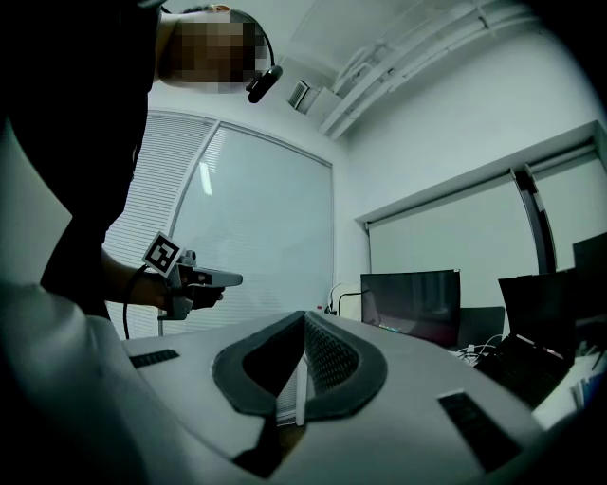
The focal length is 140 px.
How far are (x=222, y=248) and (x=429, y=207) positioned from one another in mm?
1483

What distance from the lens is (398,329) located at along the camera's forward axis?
2.162ft

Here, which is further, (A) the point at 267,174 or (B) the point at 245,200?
(A) the point at 267,174

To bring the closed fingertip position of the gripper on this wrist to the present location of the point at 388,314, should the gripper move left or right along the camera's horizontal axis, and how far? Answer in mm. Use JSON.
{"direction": "right", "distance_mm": 507}

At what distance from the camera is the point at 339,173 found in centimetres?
143.8

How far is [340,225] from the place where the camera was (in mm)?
1280

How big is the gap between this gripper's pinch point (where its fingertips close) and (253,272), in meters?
0.83

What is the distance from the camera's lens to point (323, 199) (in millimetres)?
1270

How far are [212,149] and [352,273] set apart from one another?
155.3 centimetres

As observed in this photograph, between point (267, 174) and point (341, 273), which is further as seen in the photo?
point (341, 273)

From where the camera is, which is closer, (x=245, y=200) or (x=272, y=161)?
(x=245, y=200)

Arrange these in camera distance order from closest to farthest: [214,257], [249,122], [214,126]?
[214,257] < [214,126] < [249,122]

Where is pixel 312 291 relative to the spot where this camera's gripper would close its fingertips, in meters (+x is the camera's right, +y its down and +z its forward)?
(0.057, 0.318, 0.916)

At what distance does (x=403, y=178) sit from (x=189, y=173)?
1.59 metres

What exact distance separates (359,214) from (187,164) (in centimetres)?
150.8

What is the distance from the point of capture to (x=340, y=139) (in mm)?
1642

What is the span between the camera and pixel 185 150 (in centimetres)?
76.4

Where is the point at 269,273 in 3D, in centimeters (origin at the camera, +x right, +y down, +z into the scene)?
(-23.4, 21.0, 90.6)

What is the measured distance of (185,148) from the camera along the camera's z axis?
30.11 inches

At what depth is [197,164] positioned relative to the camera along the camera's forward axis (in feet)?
2.62

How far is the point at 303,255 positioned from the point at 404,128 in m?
1.47

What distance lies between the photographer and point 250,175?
3.216 ft

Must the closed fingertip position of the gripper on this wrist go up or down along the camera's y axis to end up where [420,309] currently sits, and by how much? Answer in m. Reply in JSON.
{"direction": "down", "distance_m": 0.298}

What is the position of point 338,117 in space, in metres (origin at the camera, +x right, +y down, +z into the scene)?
(0.352, -1.345, 1.250)

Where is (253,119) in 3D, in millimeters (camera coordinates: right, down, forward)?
(-497, -1163, 1078)

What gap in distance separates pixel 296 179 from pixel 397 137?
1.04 metres

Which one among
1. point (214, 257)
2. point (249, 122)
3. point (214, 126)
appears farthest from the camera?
point (249, 122)
